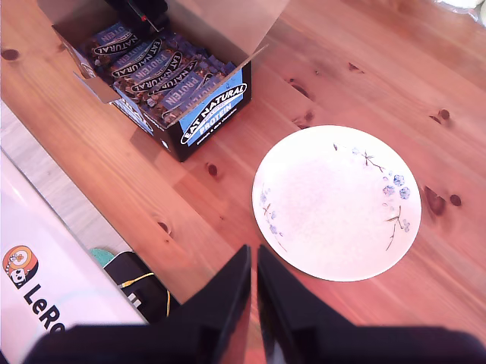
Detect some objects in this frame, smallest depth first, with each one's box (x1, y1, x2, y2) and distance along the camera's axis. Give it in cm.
- white floral plate: [252, 126, 421, 281], 42.9 cm
- cardboard snack box: [38, 0, 289, 162], 43.1 cm
- protein bar: [142, 58, 225, 127], 46.0 cm
- protein bar: [80, 22, 139, 67], 49.6 cm

